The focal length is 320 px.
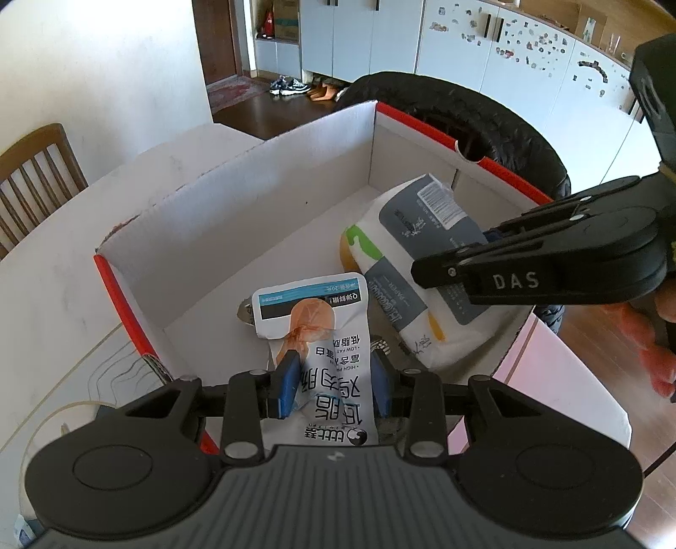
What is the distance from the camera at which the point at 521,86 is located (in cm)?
115.0

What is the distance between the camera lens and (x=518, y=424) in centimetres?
6.1

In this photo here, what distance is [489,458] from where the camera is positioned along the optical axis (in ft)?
0.172

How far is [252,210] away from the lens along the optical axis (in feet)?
0.818

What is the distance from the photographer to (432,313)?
17.9cm

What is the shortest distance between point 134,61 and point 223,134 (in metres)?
0.735

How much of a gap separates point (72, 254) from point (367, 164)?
377mm

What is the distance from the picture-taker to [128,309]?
145 mm

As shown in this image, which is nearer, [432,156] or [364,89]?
[432,156]

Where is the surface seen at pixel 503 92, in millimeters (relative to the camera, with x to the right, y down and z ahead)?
(874, -982, 1247)

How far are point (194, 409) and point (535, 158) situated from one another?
22.24 inches

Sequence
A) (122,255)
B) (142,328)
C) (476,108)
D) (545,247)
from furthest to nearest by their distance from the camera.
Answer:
(476,108) > (122,255) > (142,328) > (545,247)

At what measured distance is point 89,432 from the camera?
2.06 inches

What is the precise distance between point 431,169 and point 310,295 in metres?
0.176

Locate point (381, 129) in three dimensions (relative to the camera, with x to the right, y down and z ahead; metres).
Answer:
(0.047, -0.150, 0.284)

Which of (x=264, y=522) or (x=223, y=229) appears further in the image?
(x=223, y=229)

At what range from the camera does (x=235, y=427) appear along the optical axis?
2.66 inches

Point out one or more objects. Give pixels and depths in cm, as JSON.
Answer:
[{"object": "snack pouch", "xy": [315, 338], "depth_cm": 16.4}, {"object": "open cardboard box", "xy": [254, 203], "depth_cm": 24.6}, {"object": "tissue pack", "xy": [423, 245], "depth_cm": 18.0}]
